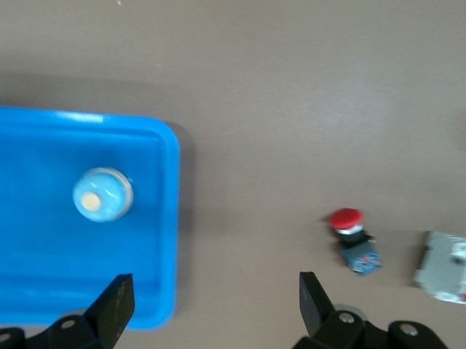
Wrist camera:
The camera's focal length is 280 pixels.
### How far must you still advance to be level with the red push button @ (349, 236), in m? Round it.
About 0.17 m, forward only.

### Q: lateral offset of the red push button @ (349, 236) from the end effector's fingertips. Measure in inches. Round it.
It's 6 in to the right.

